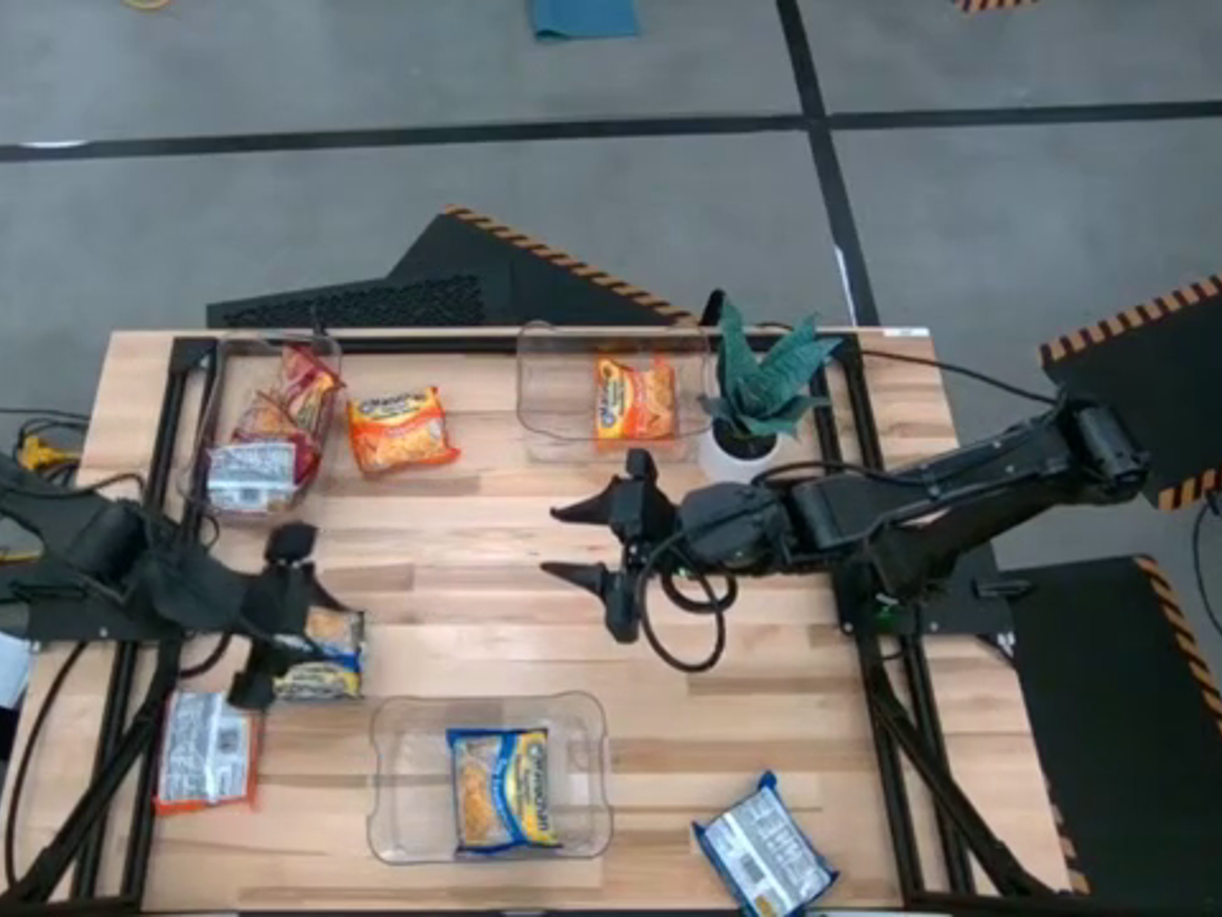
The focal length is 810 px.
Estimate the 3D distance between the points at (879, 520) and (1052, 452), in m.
0.142
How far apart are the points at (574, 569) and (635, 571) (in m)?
0.057
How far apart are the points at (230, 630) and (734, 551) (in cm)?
46.7
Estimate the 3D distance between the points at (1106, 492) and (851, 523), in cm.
20.7
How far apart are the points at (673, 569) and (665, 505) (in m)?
0.061
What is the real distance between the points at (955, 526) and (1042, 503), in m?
0.103
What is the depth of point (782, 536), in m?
0.674
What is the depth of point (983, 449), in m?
0.669
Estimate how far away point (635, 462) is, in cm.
77.7
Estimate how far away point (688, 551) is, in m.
0.713
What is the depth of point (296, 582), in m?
0.743
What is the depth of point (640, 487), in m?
0.698
